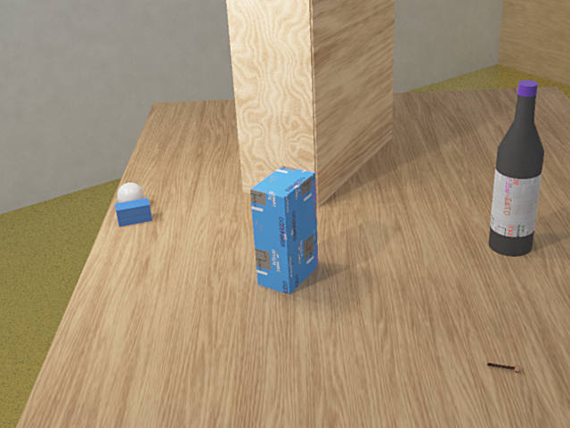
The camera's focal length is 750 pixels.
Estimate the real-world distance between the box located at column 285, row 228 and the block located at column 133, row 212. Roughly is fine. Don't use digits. forty centimetres
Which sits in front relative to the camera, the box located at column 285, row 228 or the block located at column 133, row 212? the box
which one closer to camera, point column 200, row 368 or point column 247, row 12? point column 200, row 368
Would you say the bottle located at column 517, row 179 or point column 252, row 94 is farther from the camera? point column 252, row 94
